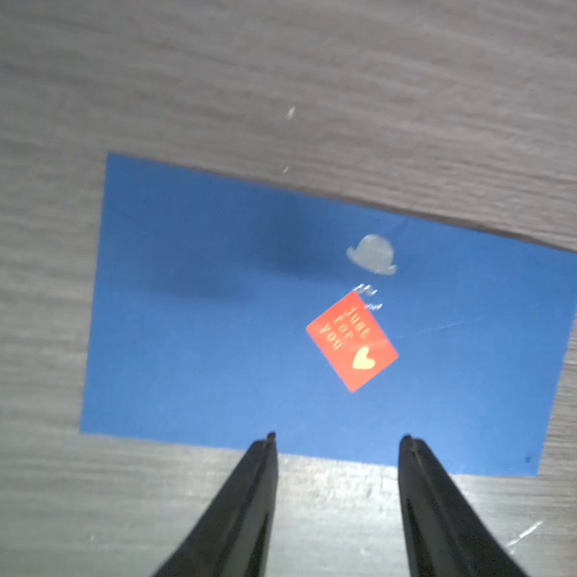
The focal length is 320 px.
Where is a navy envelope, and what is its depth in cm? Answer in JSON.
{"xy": [225, 263], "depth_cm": 13.6}
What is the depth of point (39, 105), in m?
0.122
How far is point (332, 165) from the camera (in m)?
0.138
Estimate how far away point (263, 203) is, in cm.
13.6
